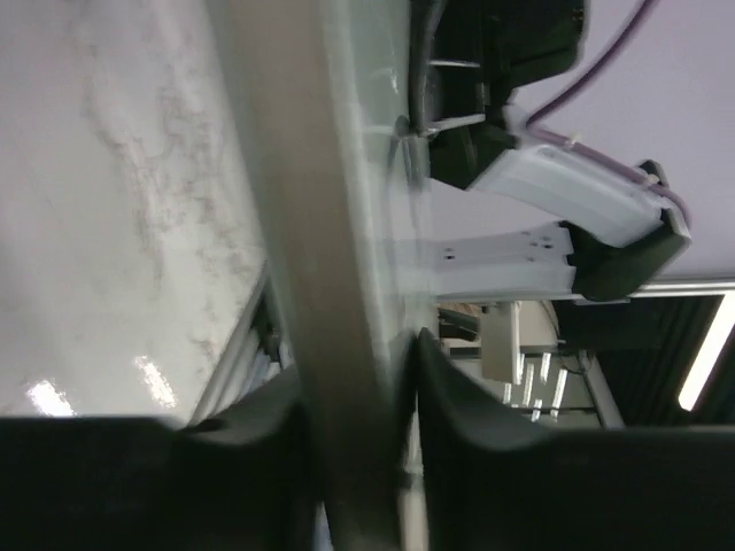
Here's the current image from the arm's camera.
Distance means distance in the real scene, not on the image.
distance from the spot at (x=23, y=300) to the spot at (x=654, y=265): 484 millimetres.
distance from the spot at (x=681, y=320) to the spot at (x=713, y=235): 2961 millimetres.
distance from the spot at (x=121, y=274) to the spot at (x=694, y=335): 3865 millimetres.
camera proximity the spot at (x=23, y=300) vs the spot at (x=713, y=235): The spot at (x=23, y=300).
